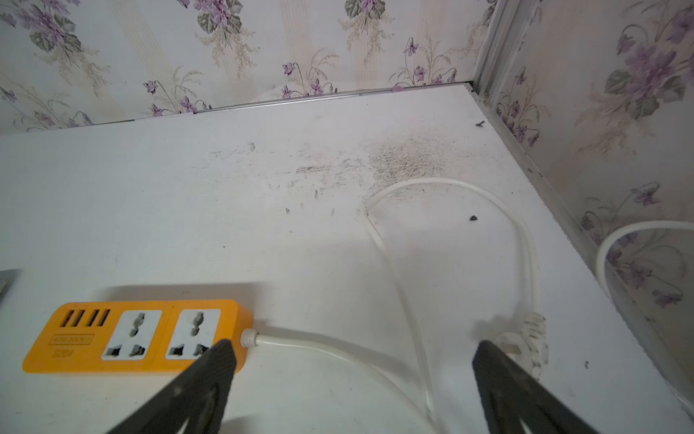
1. Are my fingertips within 0.1 metres of the white plug near 526,342?
no
2. How far does the strip near 86,338 sit from the gripper fingertips?
0.233 metres
